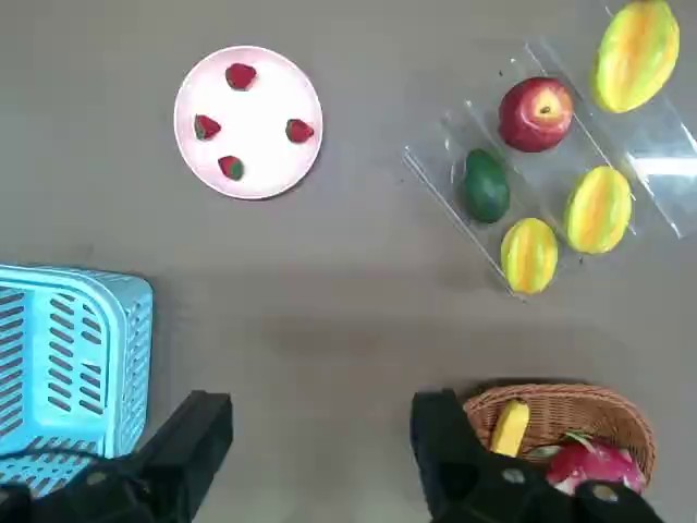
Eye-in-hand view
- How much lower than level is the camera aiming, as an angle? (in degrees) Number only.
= 80
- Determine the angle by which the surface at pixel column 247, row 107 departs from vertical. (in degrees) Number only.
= 89
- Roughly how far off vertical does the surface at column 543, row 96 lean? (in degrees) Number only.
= 81
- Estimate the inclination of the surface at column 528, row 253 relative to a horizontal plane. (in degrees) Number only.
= 30
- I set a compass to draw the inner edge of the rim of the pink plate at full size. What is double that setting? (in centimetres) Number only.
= 18.2
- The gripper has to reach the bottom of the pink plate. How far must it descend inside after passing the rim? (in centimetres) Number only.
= 1.3
